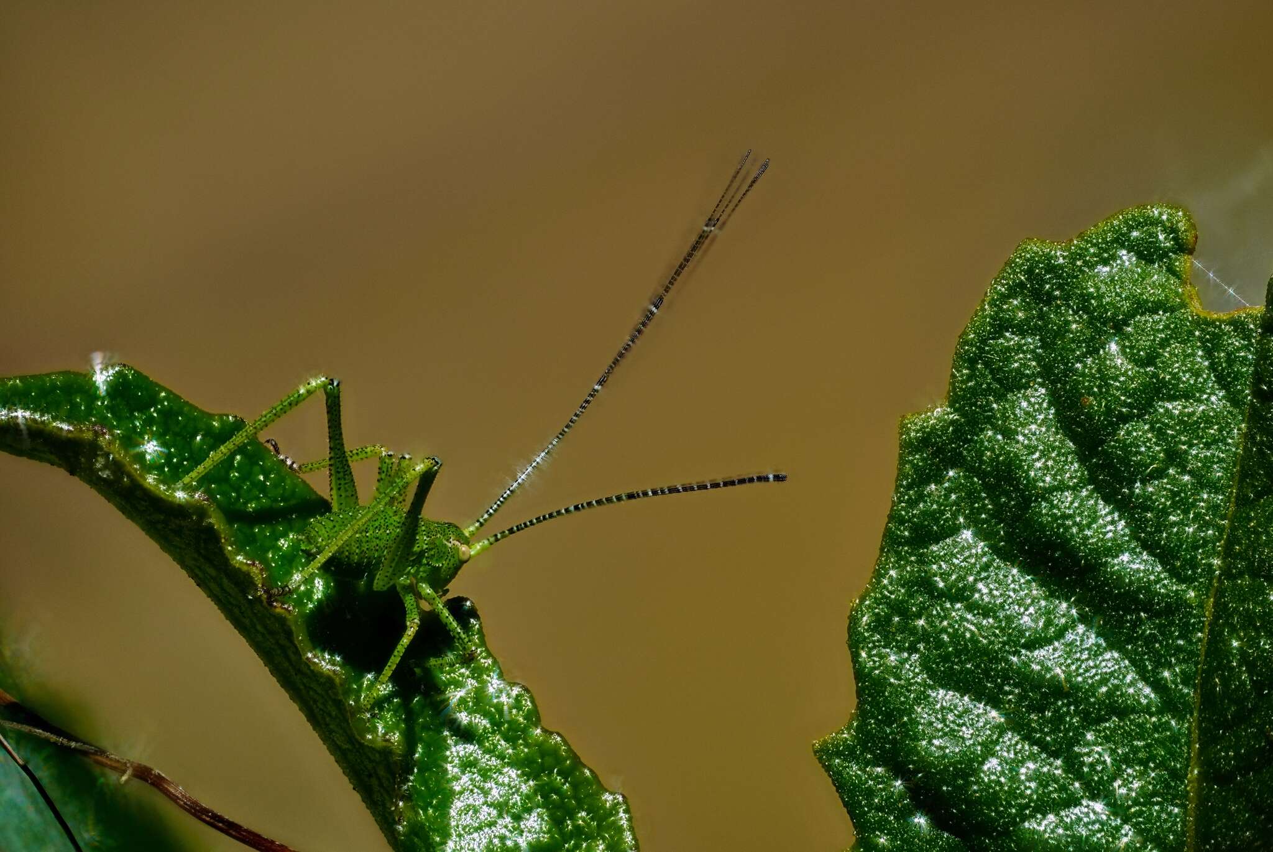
The green katydid nymph appears at a camera distance of 6 cm.
